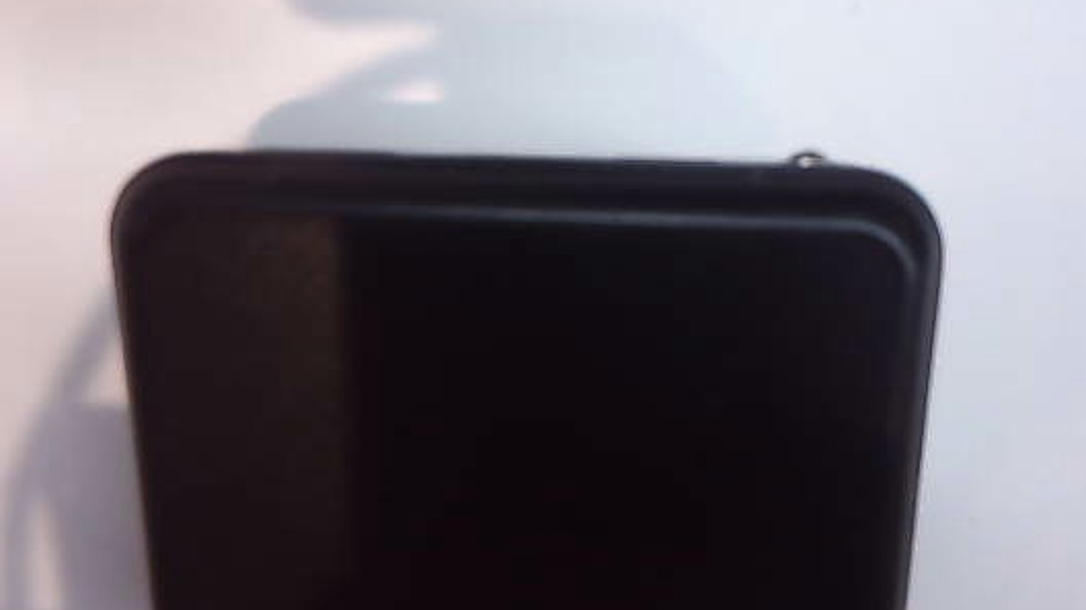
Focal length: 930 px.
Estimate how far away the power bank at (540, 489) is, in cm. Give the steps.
Actual size: about 6.6 cm
Opposite edges: (142, 489), (916, 489)
Apparent size = 916 - 142 = 774 px
Distance from the camera = focal length * actual size / apparent size = 930 * 6.6 / 774 = 7.9 cm
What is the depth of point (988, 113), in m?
0.096
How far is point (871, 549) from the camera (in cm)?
7.9
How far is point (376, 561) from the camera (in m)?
0.079
